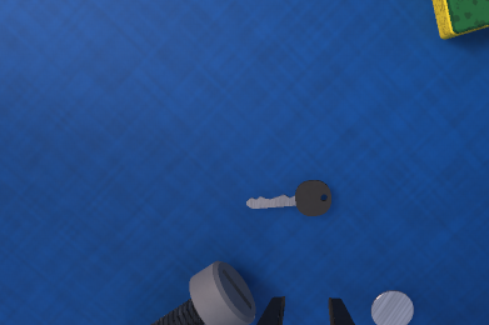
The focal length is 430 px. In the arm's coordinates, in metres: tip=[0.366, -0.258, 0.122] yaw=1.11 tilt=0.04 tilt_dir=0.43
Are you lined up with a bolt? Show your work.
Bolt: at (213, 304)
Where the gripper would land: (304, 246)
Error right in the image ≈ -0.045 m
Error up in the image ≈ -0.018 m
Image right, in the arm's axes = (cos(yaw), sin(yaw)) = (cos(1.11), sin(1.11)) = (0.445, 0.896)
Image up, in the arm's axes = (-sin(yaw), cos(yaw)) = (-0.896, 0.445)
Move = error right × image right + error up × image up = -0.045 × (0.445, 0.896) + (-0.018) × (-0.896, 0.445) = (-0.004, -0.048) m
Target = tip + move = (0.366, -0.258) + (-0.004, -0.048) = (0.362, -0.306) m
Length of the move = √((-0.004)² + (-0.048)²) = 0.048 m
Lined up (within 0.02 m)? 0.048 ≥ 0.02, so no
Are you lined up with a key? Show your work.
Key: at (300, 199)
Where the gripper would land: (304, 246)
Error right in the image ≈ -0.002 m
Error up in the image ≈ 0.029 m
Image right, in the arm's axes = (cos(yaw), sin(yaw)) = (cos(1.11), sin(1.11)) = (0.445, 0.896)
Image up, in the arm's axes = (-sin(yaw), cos(yaw)) = (-0.896, 0.445)
Move = error right × image right + error up × image up = -0.002 × (0.445, 0.896) + 0.029 × (-0.896, 0.445) = (-0.027, 0.011) m
Target = tip + move = (0.366, -0.258) + (-0.027, 0.011) = (0.339, -0.247) m
Length of the move = √((-0.027)² + 0.011²) = 0.029 m
Lined up (within 0.02 m)? 0.029 ≥ 0.02, so no
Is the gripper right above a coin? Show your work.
Coin: at (392, 310)
Where the gripper would land: (304, 246)
Error right in the image ≈ 0.053 m
Error up in the image ≈ -0.039 m
Image right, in the arm's axes = (cos(yaw), sin(yaw)) = (cos(1.11), sin(1.11)) = (0.445, 0.896)
Image up, in the arm's axes = (-sin(yaw), cos(yaw)) = (-0.896, 0.445)
Move = error right × image right + error up × image up = 0.053 × (0.445, 0.896) + (-0.039) × (-0.896, 0.445) = (0.059, 0.030) m
Target = tip + move = (0.366, -0.258) + (0.059, 0.030) = (0.425, -0.228) m
Length of the move = √(0.059² + 0.030²) = 0.066 m
Lined up (within 0.02 m)? 0.066 ≥ 0.02, so no
